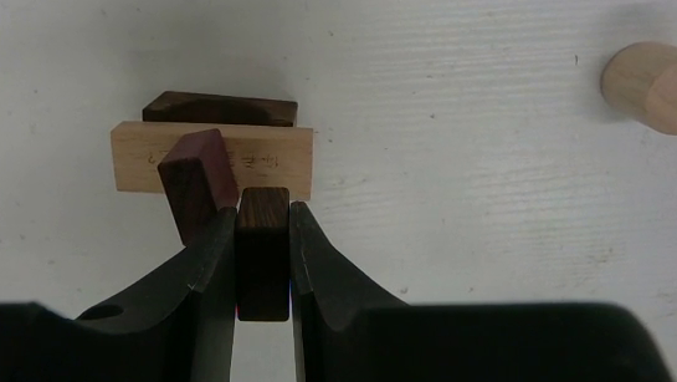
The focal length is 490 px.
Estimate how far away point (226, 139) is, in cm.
17.8
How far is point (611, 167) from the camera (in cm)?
21.2
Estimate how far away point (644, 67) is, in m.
0.18
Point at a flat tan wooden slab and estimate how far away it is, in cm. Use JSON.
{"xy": [282, 159], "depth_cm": 17.8}
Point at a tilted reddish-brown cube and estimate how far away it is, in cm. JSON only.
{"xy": [199, 178], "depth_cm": 15.1}
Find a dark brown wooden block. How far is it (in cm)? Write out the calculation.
Location: (262, 237)
Opposite edges: (262, 188), (262, 321)
Size in pixels = 321 - 188 = 133 px
Actual size ~ 3.8 cm
Distance from the camera = focal length * actual size / size in pixels = 490 * 3.8 / 133 = 14.0 cm
